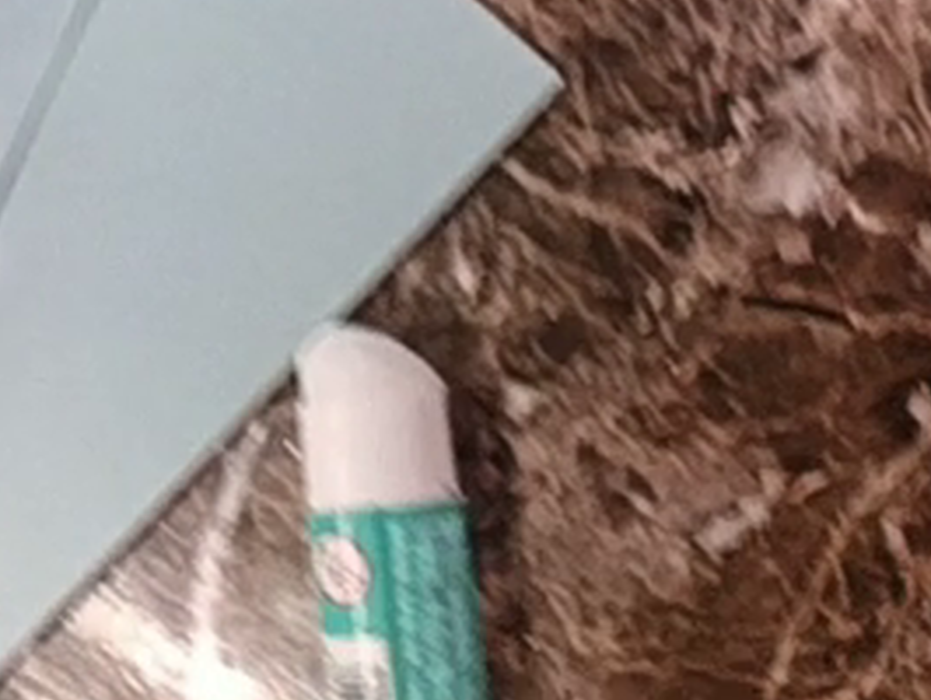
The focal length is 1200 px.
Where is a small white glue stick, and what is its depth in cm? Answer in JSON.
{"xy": [390, 540], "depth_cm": 15.8}
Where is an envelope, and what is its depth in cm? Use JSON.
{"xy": [187, 92], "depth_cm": 20.5}
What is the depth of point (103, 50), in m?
0.213
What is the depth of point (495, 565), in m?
0.174
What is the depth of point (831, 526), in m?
0.159
